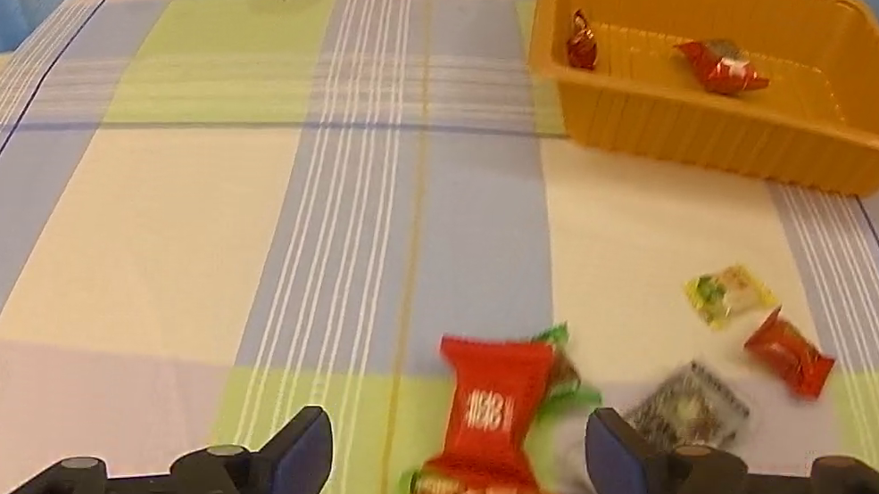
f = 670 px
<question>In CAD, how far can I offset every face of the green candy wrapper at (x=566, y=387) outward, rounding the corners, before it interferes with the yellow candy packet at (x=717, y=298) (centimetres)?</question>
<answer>7.7 centimetres</answer>
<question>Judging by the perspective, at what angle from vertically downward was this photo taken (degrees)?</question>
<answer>41 degrees</answer>
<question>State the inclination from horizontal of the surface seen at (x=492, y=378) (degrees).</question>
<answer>6 degrees</answer>
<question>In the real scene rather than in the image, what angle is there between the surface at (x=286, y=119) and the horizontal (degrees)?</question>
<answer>0 degrees</answer>
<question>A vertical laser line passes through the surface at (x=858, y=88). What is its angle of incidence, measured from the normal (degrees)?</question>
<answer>76 degrees</answer>
